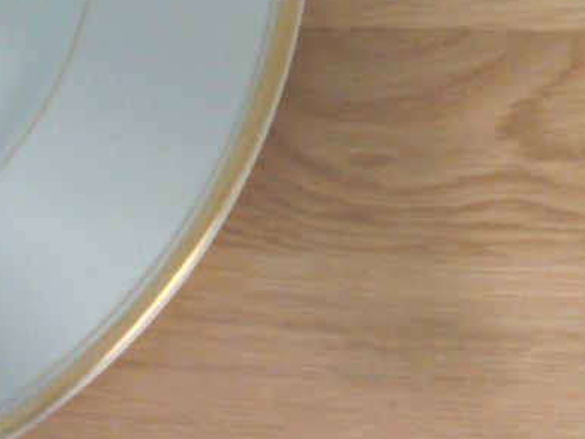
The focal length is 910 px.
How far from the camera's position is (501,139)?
0.673ft

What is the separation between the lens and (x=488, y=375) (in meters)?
0.20

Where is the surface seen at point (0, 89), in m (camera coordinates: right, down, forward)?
(-0.064, -0.028, 0.199)

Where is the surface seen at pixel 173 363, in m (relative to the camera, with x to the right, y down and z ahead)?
(-0.027, 0.032, 0.203)

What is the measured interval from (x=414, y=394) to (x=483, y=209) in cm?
4.4

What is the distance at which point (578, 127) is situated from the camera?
20.5cm

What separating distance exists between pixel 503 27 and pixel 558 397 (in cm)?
8.3

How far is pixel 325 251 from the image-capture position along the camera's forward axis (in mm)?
204

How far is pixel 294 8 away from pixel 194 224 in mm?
49

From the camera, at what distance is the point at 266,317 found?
204 mm

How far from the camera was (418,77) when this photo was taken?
206 millimetres

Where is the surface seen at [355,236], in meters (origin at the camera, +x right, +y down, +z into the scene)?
(0.014, 0.004, 0.204)

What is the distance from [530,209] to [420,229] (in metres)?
0.03

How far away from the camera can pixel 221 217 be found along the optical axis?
0.18 meters

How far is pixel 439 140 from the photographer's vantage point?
20.5 centimetres

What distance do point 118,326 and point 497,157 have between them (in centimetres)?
9.1

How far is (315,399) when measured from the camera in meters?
0.20

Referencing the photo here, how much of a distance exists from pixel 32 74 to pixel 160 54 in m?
0.03
